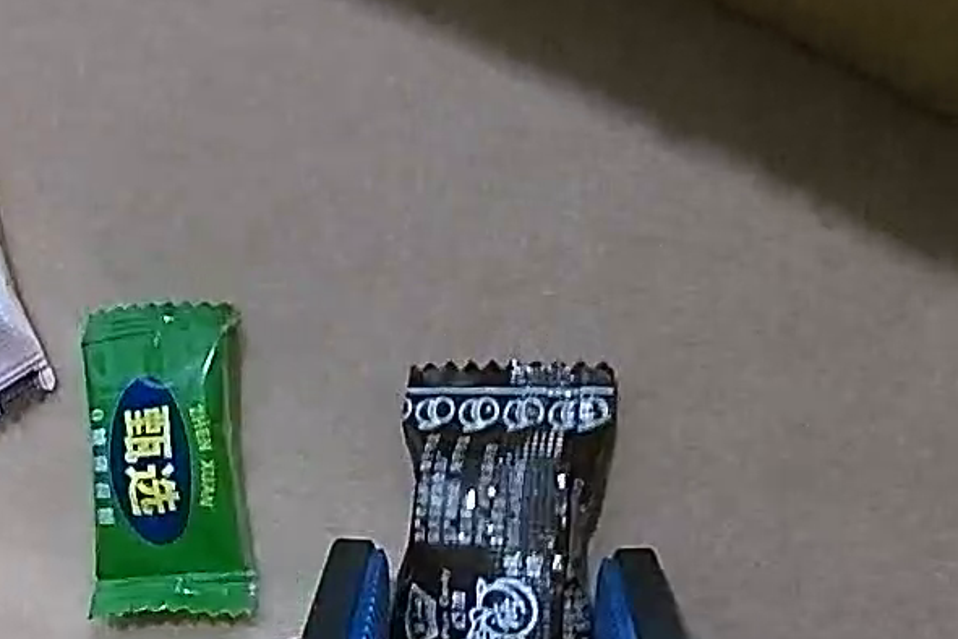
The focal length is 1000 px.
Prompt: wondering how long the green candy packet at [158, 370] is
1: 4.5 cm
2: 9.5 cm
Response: 1

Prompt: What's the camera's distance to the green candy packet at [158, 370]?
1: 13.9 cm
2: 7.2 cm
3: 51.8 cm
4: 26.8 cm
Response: 1

